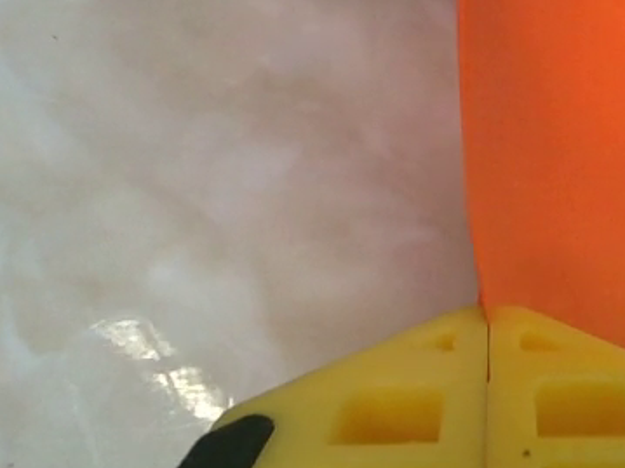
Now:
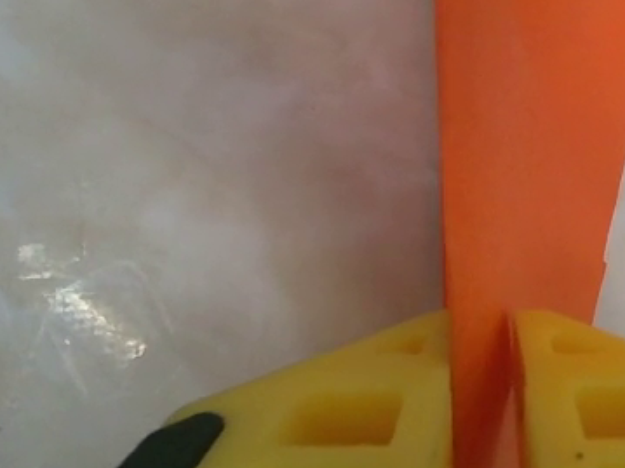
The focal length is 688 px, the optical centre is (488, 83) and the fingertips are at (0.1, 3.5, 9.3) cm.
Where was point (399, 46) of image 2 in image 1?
[394, 111]
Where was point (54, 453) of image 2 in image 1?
out of view
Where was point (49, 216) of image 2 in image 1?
[68, 274]
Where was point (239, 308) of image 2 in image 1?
[233, 356]
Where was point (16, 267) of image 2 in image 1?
[38, 319]
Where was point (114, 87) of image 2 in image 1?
[131, 159]
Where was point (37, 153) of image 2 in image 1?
[62, 219]
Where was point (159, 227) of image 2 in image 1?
[163, 282]
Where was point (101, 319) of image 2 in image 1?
[107, 366]
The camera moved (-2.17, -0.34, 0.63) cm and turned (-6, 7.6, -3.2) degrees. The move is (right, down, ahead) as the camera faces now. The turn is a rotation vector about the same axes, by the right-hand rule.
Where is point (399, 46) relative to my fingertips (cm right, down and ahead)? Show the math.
In image 1: (394, 111)
Lens distortion: small
With the camera's turn undone = (394, 111) rotated by (6, -7.6, 3.2) degrees = (299, 31)
Parallax in x = 299 - 399 = -100 px
Pixels from centre = 299 - 488 = -189 px
Depth = (focal length · move right - pixels from centre · move ahead) / parallax = (688 · (-2.17) - (-189) · 0.63) / (-100) = (-1492.96 - (-119.07)) / (-100) = -1373.89 / (-100) = 13.7 cm
Right of the camera = (x - centre x) · depth / focal length = (399 - 488) · 13.7 / 688 = -1.8 cm
Down from the camera = (y - centre y) · depth / focal length = (46 - 83) · 13.7 / 688 = -0.7 cm
Offset = (right, down, depth) - fingertips = (-1.8, -0.7, 13.7) - (0.1, 3.5, 9.3) = (-1.9, -4.2, 4.4) cm
Between the fingers? no
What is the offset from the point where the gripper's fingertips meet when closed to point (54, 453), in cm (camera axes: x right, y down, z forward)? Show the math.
In image 1: out of view, so can't triangulate
Estimated depth ≈ 9.0 cm
Right of the camera = (x - centre x) · depth / focal length = (54 - 488) · 9.0 / 688 = -5.7 cm
Down from the camera = (y - centre y) · depth / focal length = (453 - 83) · 9.0 / 688 = 4.8 cm
Offset = (right, down, depth) - fingertips = (-5.7, 4.8, 9.0) - (0.1, 3.5, 9.3) = (-5.8, 1.3, -0.3) cm
Between the fingers? no
